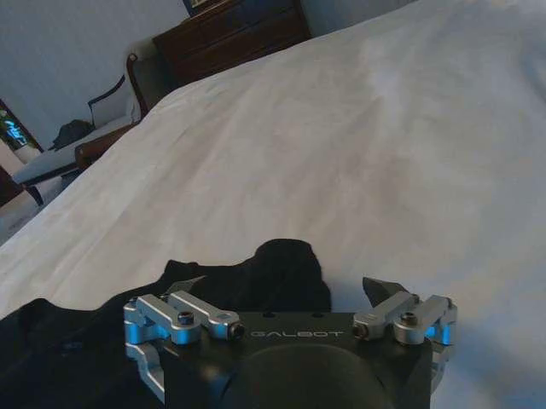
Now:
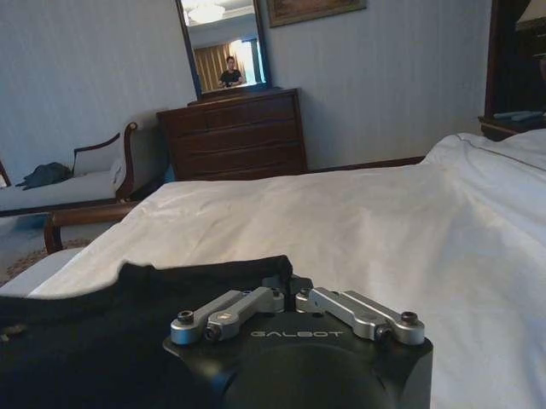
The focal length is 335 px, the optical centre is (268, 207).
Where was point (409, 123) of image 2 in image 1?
out of view
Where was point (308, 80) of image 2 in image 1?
out of view
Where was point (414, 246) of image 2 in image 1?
[416, 36]
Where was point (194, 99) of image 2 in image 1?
[187, 16]
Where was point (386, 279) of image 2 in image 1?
[386, 67]
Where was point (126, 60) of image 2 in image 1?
out of view
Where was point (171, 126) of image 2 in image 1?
[170, 50]
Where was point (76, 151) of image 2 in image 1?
[90, 103]
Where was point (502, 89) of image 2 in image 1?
out of view
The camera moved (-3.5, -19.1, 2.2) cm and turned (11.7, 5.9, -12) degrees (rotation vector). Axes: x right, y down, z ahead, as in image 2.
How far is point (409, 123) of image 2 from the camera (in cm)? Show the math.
Same point in image 1: out of view, so can't triangulate
Estimated depth ≈ 297.3 cm
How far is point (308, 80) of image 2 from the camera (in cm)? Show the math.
Same point in image 1: out of view, so can't triangulate
Estimated depth ≈ 293.9 cm
